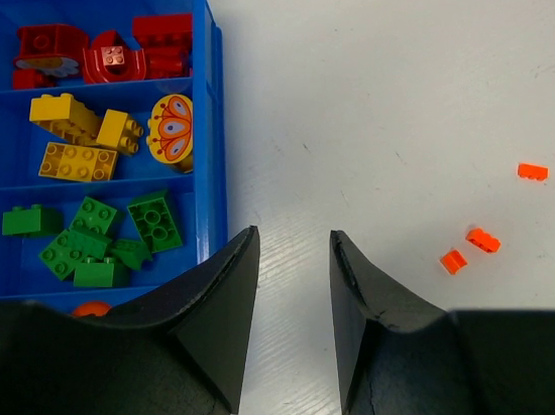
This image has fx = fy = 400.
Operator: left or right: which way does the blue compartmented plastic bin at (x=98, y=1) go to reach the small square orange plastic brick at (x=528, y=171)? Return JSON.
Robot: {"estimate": "right"}
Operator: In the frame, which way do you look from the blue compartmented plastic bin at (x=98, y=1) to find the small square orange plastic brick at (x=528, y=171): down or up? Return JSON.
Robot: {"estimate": "down"}
